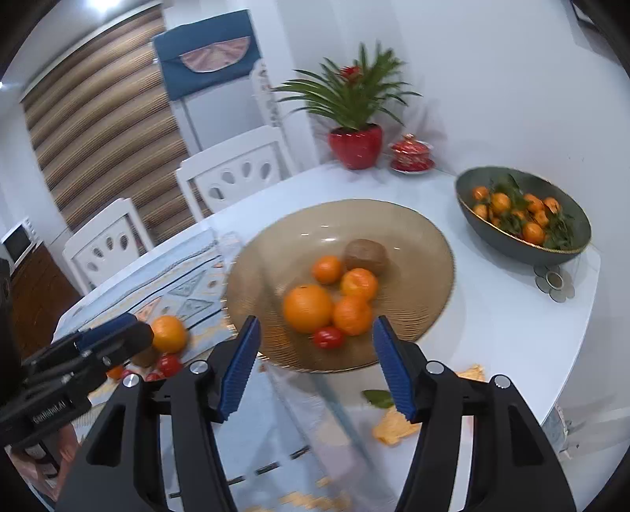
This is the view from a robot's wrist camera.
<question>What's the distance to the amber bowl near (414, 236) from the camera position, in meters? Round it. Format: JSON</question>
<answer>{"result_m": 0.31}</answer>
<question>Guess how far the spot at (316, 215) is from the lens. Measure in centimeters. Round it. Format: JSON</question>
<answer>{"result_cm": 38}</answer>
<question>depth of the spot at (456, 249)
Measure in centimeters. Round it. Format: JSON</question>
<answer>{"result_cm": 34}</answer>
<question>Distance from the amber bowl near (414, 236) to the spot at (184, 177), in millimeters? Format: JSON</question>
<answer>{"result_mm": 670}</answer>
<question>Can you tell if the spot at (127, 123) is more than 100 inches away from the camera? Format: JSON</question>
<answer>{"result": false}</answer>
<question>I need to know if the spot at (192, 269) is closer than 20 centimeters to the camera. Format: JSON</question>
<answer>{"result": false}</answer>
